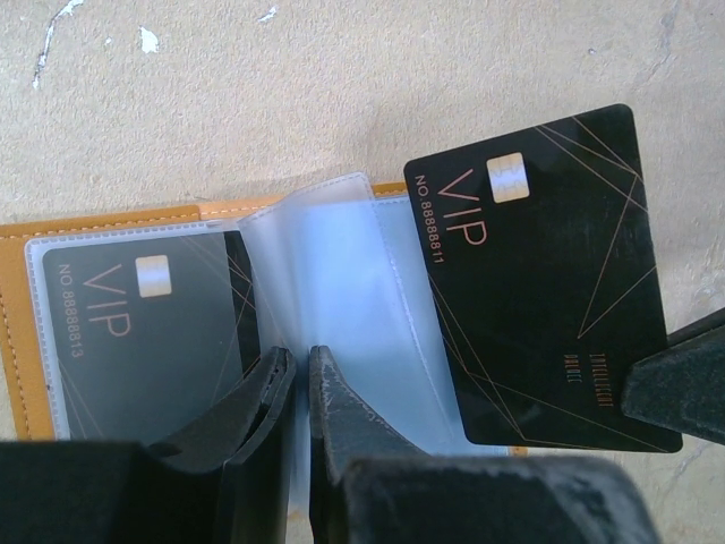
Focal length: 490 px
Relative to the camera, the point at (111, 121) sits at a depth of 13 cm.
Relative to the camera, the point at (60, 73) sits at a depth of 13 cm.
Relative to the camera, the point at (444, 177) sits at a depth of 13 cm.
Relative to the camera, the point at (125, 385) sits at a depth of 13 cm.
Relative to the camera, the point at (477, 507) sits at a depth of 3 cm.
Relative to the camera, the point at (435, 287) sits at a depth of 14 cm.
